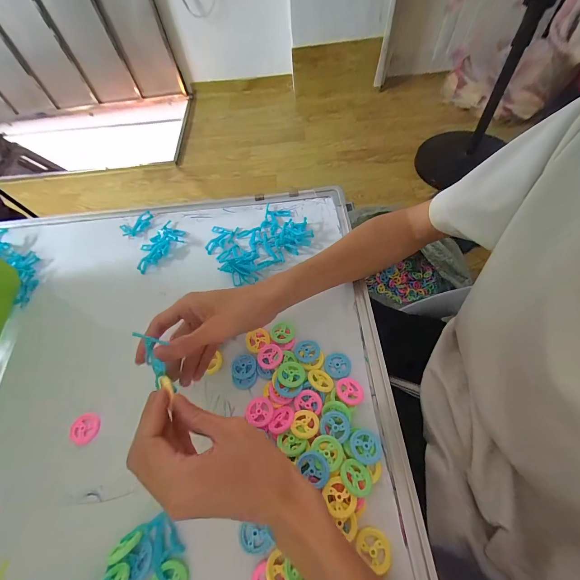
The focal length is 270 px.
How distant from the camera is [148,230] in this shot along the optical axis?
1.520 ft

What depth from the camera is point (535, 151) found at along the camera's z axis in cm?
25.0

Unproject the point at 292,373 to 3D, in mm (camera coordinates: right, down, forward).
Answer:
(3, 90, 296)

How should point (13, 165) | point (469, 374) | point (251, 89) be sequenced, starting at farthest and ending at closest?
point (13, 165), point (251, 89), point (469, 374)

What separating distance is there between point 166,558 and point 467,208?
44.2cm

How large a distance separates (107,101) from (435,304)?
2.183 m

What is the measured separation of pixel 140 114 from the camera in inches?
69.26

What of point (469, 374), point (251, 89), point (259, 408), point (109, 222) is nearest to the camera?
point (259, 408)

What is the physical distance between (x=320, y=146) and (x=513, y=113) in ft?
2.817

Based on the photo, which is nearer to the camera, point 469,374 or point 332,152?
point 469,374

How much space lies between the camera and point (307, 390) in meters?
0.292

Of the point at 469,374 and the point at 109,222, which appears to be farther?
the point at 109,222

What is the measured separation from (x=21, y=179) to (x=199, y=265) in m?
1.656

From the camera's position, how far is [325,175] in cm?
127.9

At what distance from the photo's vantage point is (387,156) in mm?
1317

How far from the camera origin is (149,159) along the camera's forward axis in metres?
2.238

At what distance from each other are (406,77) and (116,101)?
1730 millimetres

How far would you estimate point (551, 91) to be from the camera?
1.187 meters

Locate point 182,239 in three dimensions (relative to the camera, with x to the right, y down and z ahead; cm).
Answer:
(-17.3, -8.2, 44.1)

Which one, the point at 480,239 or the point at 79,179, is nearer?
the point at 480,239

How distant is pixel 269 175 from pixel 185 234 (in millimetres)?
977

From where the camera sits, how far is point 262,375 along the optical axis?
31.8cm

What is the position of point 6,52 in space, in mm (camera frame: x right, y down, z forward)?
(-1534, -1287, 1482)
